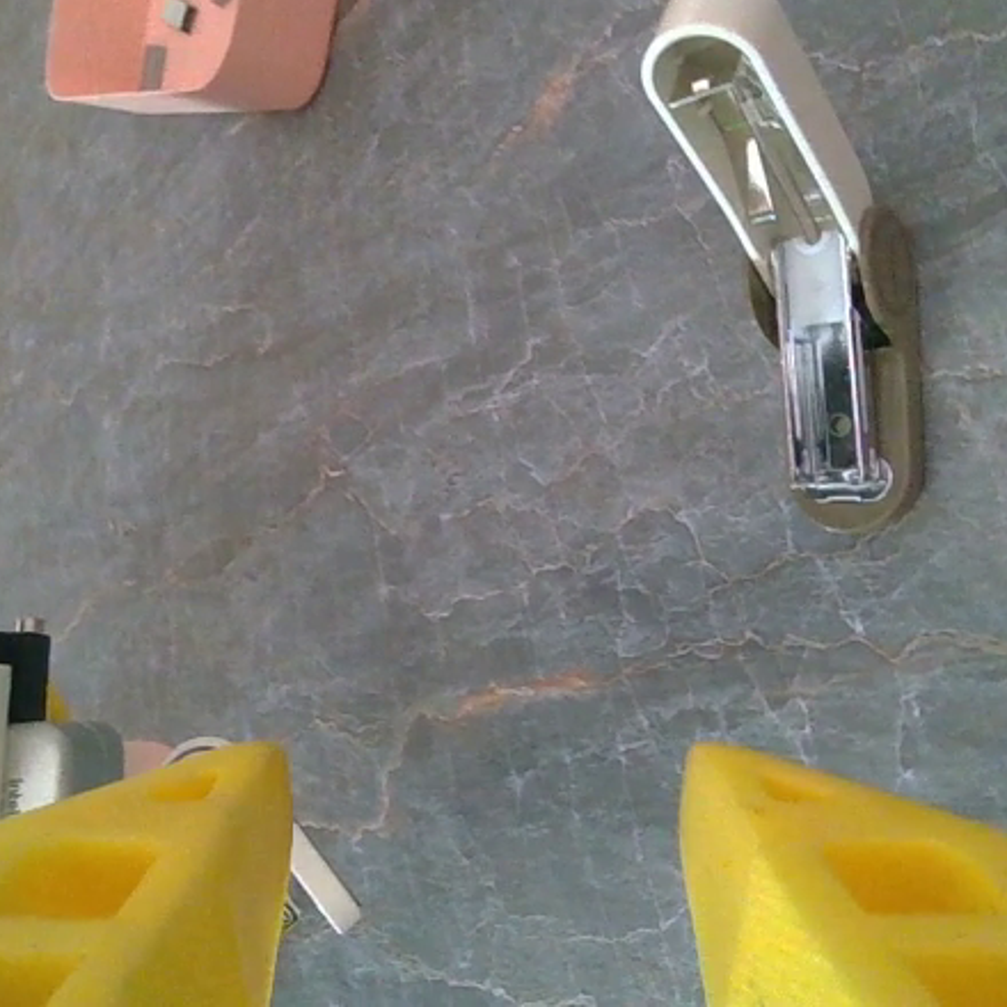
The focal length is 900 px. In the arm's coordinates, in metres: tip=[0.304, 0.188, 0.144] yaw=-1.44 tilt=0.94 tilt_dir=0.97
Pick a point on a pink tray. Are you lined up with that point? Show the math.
Pink tray: pixel (255, 46)
Going straight down, the gripper lands at: (930, 670)
Offset right in the picture ≈ -0.200 m
Offset up in the picture ≈ 0.201 m
Picture right, in the arm's axes = (cos(yaw), sin(yaw)) = (cos(-1.44), sin(-1.44)) = (0.130, -0.991)
Picture up, in the arm's axes = (-sin(yaw), cos(yaw)) = (0.991, 0.130)
Move = offset right × picture right + offset up × picture up = -0.200 × (0.130, -0.991) + 0.201 × (0.991, 0.130) = (0.173, 0.224) m
Goal = tip + move = (0.304, 0.188) + (0.173, 0.224) = (0.477, 0.412) m
Length of the move = √(0.173² + 0.224²) = 0.283 m
Lined up (within 0.02 m)? 0.283 ≥ 0.02, so no
